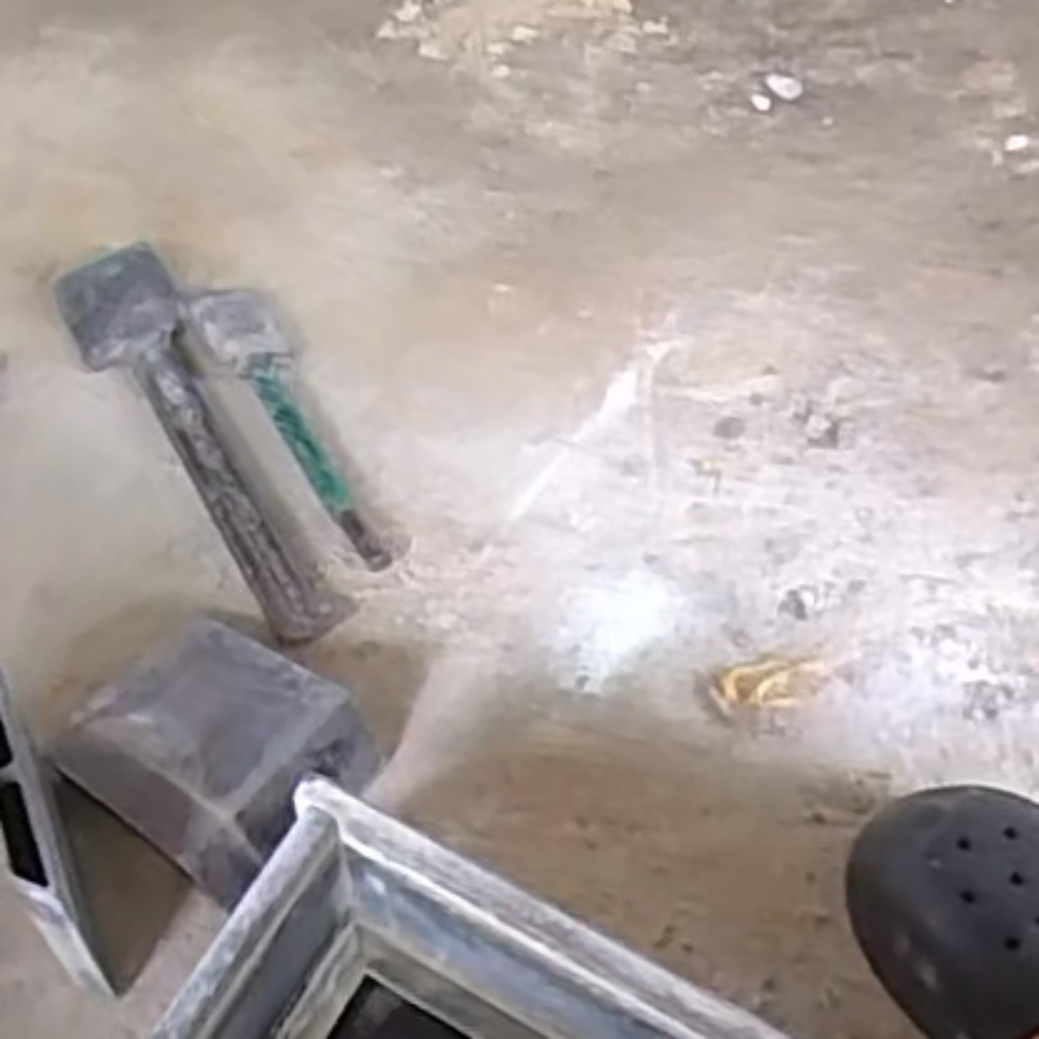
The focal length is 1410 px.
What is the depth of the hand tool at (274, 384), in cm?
85.6
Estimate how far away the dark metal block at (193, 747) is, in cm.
72.9
